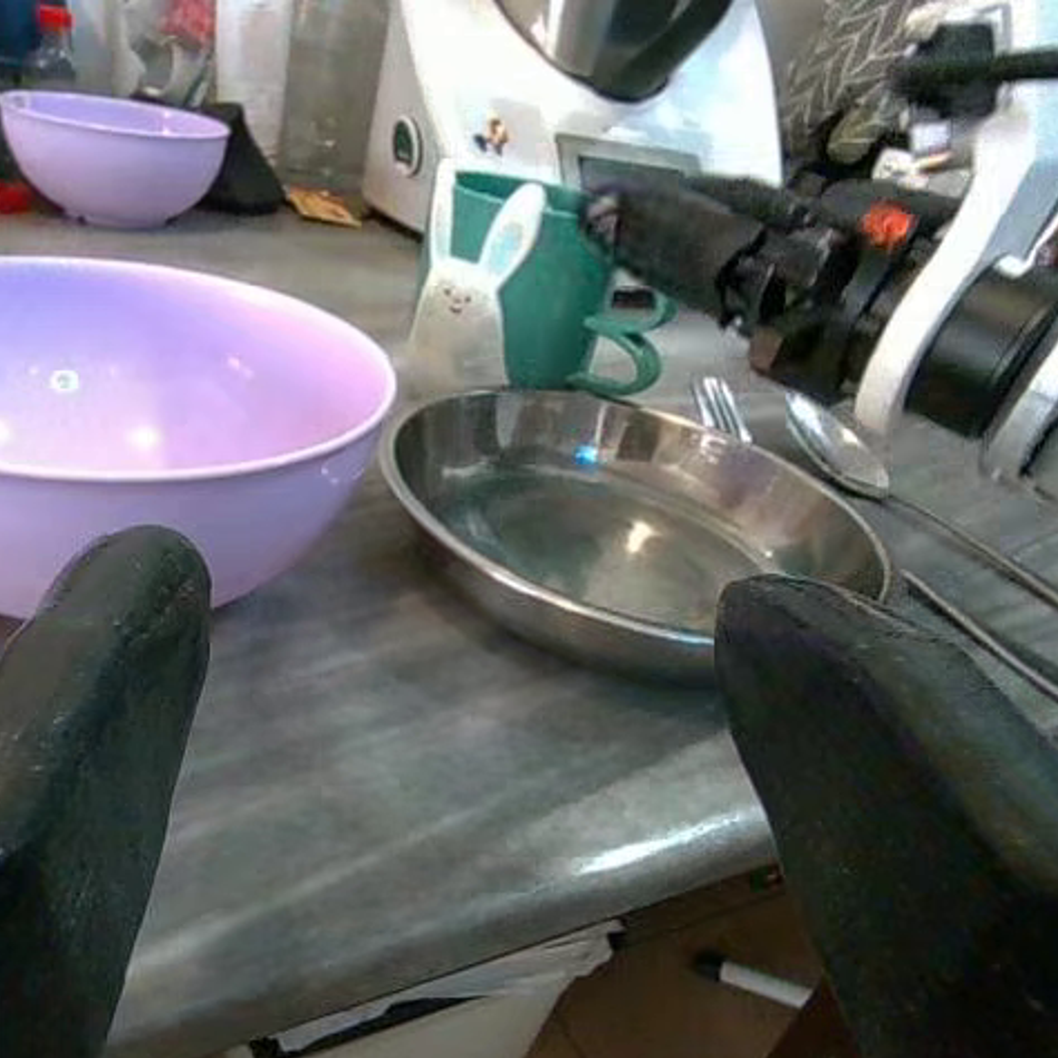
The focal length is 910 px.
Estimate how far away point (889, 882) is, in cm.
7.0
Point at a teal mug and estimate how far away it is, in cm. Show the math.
Location: (514, 291)
Edge pixels: (532, 386), (564, 188)
Apparent size = sqrt((564 - 532)**2 + (386 - 188)**2) = 201 px
True size ~ 7.2 cm
Depth = focal length * true size / apparent size = 910 * 7.2 / 201 = 32.6 cm
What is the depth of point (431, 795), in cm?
20.0
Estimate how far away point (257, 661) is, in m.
0.227
